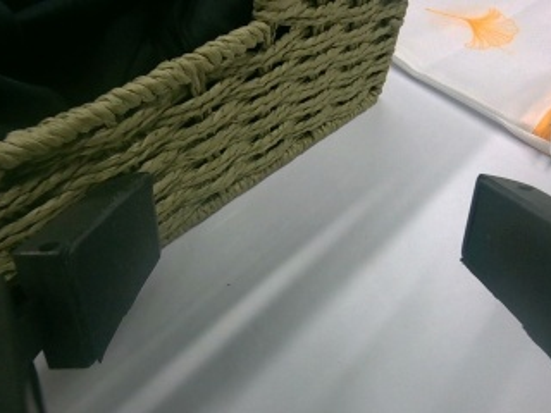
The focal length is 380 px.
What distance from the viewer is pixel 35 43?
108 millimetres

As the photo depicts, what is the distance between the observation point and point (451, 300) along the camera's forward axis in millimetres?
133

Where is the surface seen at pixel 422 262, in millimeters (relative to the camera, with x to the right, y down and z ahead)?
(57, 22, 142)

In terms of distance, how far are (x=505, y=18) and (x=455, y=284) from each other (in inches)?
8.67

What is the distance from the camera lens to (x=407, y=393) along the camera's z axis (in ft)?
0.38

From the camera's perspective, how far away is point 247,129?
0.449 ft

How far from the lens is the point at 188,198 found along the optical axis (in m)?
0.14

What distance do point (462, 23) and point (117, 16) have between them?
0.743ft

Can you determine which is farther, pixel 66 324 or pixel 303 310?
pixel 303 310

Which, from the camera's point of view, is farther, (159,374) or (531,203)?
(159,374)

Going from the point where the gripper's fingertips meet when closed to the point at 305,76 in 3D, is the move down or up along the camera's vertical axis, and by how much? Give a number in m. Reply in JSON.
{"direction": "up", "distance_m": 0.046}

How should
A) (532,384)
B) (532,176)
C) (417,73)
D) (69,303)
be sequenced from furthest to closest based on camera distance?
(417,73) → (532,176) → (532,384) → (69,303)

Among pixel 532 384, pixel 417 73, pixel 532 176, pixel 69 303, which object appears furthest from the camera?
pixel 417 73

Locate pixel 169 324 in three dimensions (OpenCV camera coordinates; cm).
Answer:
(-3.6, 4.0, 12.8)

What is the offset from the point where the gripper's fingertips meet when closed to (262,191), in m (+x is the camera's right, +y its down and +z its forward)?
(-0.014, -0.002, 0.056)

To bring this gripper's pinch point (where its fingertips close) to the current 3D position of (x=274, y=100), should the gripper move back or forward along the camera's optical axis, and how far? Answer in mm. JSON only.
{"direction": "forward", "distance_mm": 30}

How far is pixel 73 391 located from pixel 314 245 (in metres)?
0.09

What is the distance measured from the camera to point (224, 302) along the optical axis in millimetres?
133

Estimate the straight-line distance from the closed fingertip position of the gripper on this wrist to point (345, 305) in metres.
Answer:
0.05

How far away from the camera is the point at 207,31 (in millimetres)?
133

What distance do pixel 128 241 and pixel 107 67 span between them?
8.1 centimetres

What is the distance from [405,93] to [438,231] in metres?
0.09

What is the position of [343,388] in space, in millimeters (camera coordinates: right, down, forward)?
(21, 57, 116)

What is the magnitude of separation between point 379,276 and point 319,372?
0.04 m

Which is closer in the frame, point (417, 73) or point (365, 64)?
point (365, 64)

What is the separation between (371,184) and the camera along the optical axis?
0.17m

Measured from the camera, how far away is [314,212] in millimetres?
157
